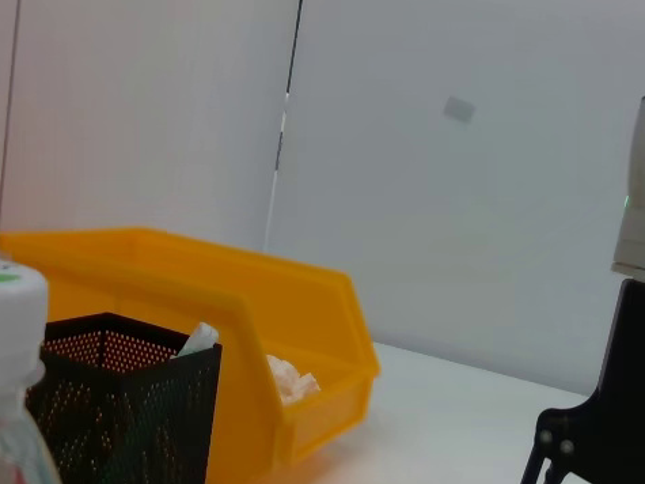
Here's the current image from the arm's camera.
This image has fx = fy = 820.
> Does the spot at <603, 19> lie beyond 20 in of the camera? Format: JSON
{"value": true}
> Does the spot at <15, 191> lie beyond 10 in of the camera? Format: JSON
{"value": true}
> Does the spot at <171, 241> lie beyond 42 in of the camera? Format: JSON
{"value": false}
